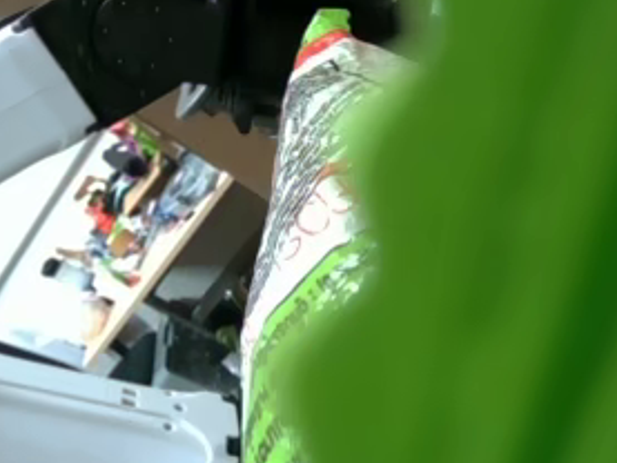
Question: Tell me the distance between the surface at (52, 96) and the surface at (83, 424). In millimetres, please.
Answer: I'd say 173 mm.

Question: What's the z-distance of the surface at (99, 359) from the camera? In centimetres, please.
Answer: About 256.2 cm from the camera.

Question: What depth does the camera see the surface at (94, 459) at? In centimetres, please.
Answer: Around 39.0 cm.

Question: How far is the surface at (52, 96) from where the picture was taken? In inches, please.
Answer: Roughly 12.6 in.

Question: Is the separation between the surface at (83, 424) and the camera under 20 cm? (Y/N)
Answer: N

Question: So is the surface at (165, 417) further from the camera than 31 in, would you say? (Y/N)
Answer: N

